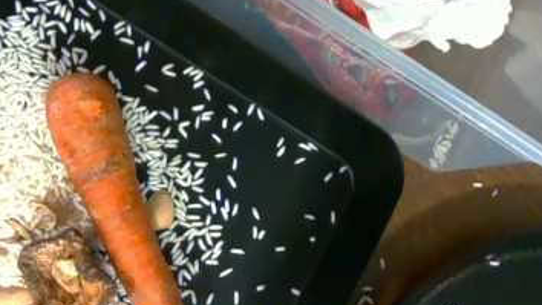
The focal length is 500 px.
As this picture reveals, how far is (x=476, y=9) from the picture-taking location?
29.4 centimetres

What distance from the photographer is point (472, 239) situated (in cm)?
29.1

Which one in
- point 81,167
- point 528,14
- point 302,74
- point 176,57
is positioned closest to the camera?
point 81,167

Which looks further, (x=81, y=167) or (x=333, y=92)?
(x=333, y=92)

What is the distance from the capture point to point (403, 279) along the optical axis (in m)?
0.276

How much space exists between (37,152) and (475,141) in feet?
0.652

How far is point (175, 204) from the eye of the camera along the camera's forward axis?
9.88 inches

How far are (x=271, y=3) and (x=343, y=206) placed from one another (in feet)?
0.412

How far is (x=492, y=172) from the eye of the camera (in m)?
0.302

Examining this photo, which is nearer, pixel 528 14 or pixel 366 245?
pixel 366 245

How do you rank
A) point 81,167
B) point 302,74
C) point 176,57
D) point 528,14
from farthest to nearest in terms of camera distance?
point 528,14
point 176,57
point 302,74
point 81,167

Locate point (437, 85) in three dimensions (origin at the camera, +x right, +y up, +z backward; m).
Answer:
(0.065, 0.026, -0.190)

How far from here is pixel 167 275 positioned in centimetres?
22.7

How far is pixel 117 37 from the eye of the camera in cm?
26.0

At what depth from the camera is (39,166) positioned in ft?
0.772

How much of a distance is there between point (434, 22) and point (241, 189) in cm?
14.5

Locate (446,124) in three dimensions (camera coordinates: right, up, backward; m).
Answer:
(0.076, 0.012, -0.211)

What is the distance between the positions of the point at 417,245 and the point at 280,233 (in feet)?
0.272

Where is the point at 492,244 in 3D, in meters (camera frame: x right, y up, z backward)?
(0.134, -0.056, -0.291)

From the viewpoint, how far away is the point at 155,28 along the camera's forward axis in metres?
0.259

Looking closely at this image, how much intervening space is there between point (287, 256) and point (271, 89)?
8.7cm

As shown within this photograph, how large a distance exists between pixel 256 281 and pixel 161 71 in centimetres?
11.8

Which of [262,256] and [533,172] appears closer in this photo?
[262,256]
